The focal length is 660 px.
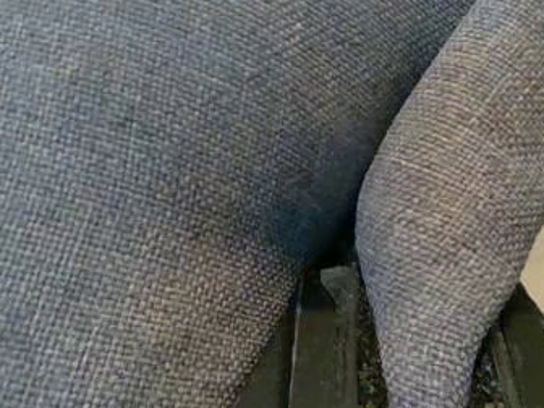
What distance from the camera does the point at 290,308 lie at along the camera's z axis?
0.262 ft

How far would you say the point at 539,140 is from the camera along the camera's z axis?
0.260 feet

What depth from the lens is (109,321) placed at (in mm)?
78

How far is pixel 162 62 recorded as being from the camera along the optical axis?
83 mm

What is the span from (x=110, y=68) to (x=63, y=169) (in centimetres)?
1.3

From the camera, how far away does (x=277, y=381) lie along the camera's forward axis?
0.07 meters

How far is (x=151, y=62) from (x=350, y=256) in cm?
3.7

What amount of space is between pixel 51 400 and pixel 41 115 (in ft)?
0.11

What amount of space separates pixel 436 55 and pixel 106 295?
5.2cm

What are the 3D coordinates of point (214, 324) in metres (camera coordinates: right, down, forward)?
(-0.007, 0.015, 0.082)

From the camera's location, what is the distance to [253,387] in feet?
0.23

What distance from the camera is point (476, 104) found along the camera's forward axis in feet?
0.26

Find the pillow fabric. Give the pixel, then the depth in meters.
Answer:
[59,52], 0.082 meters

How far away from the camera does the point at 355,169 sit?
9.2 cm

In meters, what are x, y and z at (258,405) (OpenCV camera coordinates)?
(-0.001, 0.021, 0.070)
